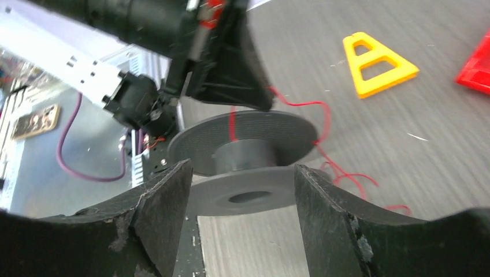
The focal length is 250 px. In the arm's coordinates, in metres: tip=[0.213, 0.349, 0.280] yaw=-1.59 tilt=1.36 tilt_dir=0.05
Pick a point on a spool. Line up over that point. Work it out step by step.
Spool: at (247, 187)
Where the gripper would land: (294, 226)
Offset right in the picture ≈ -0.030 m
Offset up in the picture ≈ 0.021 m
Picture right, in the arm's axes = (cos(yaw), sin(yaw)) = (cos(-1.59), sin(-1.59)) = (-0.019, -1.000)
Picture up, in the arm's axes = (-sin(yaw), cos(yaw)) = (1.000, -0.019)
Move = offset right × picture right + offset up × picture up = -0.030 × (-0.019, -1.000) + 0.021 × (1.000, -0.019) = (0.022, 0.030) m
New position = tip + move = (0.213, 0.349) + (0.022, 0.030) = (0.235, 0.379) m
Distance to move = √(0.022² + 0.030²) = 0.037 m
Lined up before the move (within 0.02 m)? 0.037 ≥ 0.02, so no
